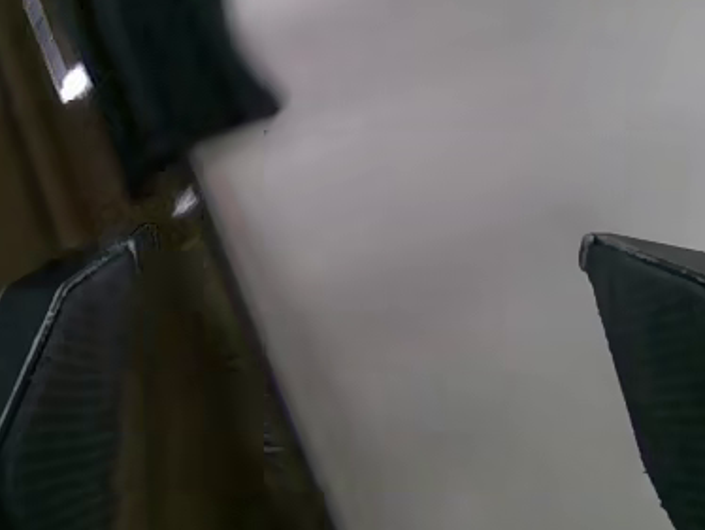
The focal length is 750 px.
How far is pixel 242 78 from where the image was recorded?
0.13m

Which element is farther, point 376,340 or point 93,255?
point 376,340

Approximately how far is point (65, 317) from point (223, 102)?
69 mm

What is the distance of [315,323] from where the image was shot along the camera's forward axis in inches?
4.74

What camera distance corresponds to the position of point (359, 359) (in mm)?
118

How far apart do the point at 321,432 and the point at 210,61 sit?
0.07m

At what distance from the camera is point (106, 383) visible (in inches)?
3.18

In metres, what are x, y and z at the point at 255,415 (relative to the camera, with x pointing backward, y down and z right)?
(-0.114, 0.023, -0.015)

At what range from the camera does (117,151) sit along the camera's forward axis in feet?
0.41

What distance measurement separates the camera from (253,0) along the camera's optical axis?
139 mm

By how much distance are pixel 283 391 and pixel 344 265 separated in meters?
0.02

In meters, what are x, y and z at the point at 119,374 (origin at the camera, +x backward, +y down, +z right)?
(-0.086, 0.013, -0.027)

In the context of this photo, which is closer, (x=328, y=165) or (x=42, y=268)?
(x=42, y=268)

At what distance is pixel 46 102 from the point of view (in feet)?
0.41

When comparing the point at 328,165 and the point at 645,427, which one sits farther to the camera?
the point at 328,165

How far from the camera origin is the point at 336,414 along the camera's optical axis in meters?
0.11

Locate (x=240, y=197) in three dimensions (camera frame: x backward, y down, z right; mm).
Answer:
(-128, -12, -19)

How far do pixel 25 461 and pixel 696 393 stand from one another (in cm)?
6.6

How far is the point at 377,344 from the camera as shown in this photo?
11.9 centimetres

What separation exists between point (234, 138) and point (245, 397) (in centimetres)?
4.6

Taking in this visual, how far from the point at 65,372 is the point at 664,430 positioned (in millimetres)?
65
